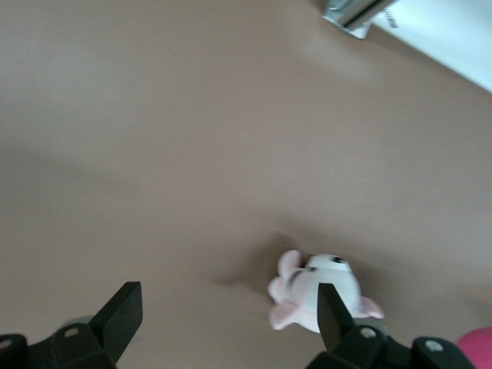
the puppy at (306,289) z-depth (centimeters):
41.5
the puppy at (306,289) side relative to gripper (left/right):
right
